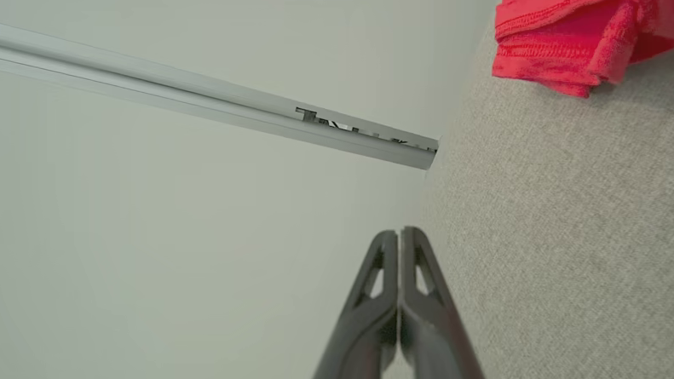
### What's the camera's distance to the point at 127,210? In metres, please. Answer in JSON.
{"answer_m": 0.841}

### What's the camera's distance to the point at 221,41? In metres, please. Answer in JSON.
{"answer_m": 0.714}

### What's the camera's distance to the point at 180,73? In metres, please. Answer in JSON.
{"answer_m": 0.735}

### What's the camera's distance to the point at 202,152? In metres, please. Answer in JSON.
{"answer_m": 0.794}

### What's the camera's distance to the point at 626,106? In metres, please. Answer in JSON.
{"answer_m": 0.199}

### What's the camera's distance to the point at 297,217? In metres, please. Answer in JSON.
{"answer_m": 0.845}

